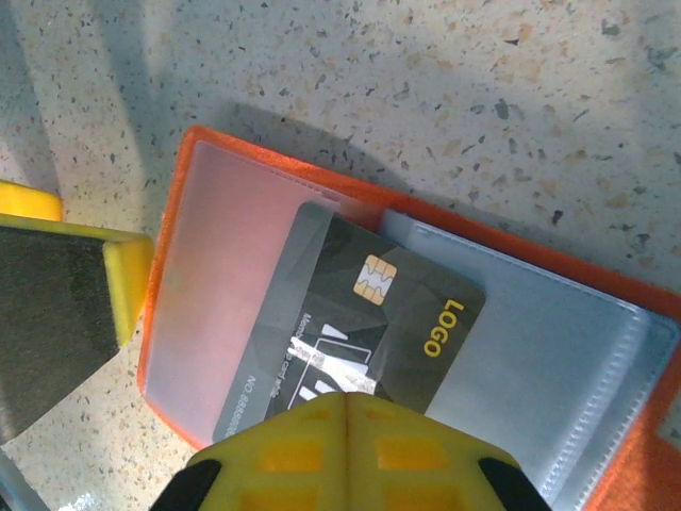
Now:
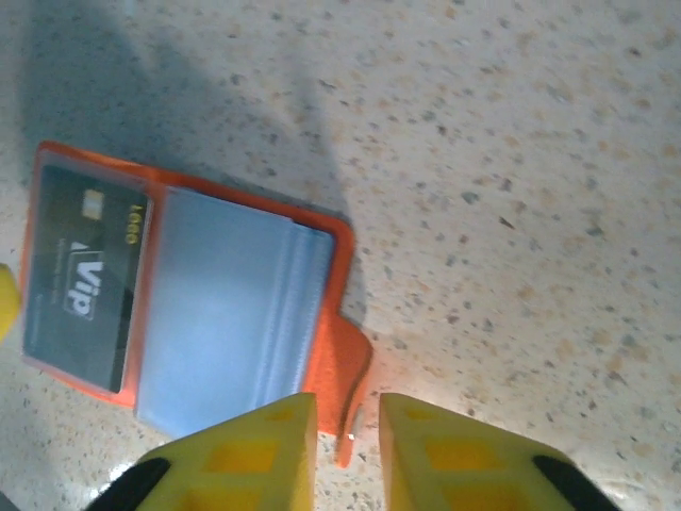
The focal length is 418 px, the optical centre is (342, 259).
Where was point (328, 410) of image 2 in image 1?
out of view
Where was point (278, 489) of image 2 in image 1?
on the gripper
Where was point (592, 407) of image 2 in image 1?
out of view
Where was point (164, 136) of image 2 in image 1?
[354, 157]
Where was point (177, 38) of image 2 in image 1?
[405, 19]
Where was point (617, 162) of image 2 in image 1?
out of view
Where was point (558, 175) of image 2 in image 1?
out of view
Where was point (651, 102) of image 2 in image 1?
out of view
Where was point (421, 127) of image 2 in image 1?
out of view
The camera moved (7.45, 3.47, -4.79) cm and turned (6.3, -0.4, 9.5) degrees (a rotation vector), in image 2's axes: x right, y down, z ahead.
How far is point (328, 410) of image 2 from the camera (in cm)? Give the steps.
Same point in image 1: out of view, so can't triangulate
Depth ~ 13.9 cm
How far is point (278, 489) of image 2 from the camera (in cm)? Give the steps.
Same point in image 1: it moves with the camera, so can't triangulate
Depth ~ 5.7 cm
